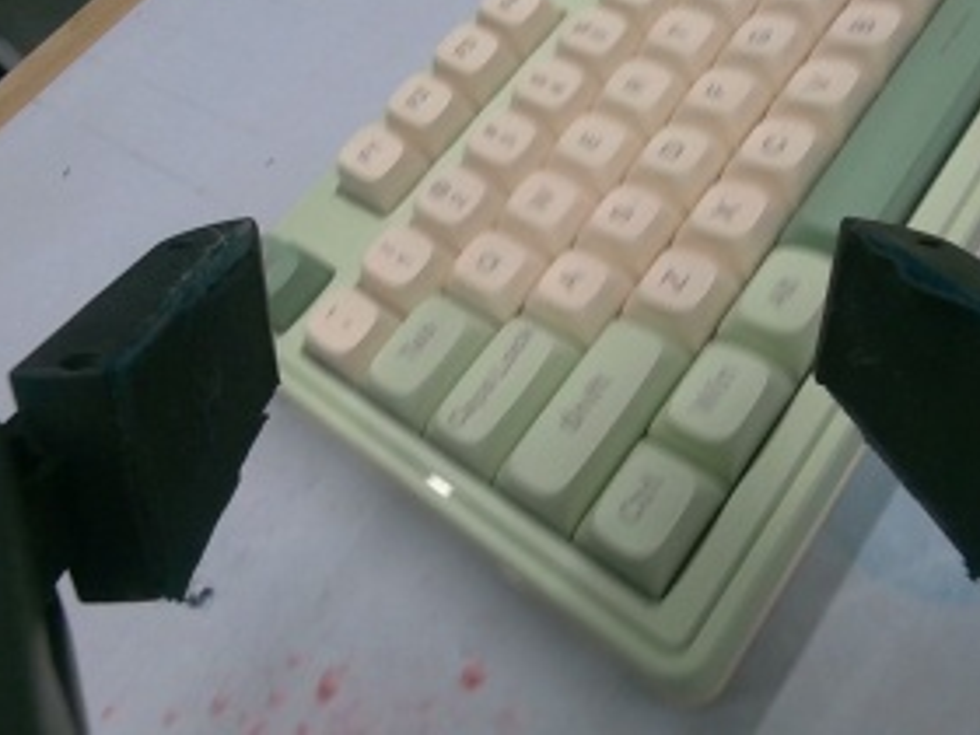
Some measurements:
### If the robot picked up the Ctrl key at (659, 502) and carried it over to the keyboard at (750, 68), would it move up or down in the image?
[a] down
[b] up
b

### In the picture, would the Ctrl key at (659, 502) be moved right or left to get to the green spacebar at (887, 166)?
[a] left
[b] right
b

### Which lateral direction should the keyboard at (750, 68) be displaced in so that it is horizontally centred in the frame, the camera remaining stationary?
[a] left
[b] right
a

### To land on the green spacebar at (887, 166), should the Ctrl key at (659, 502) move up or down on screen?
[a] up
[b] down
a

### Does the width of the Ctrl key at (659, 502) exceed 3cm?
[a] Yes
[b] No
b

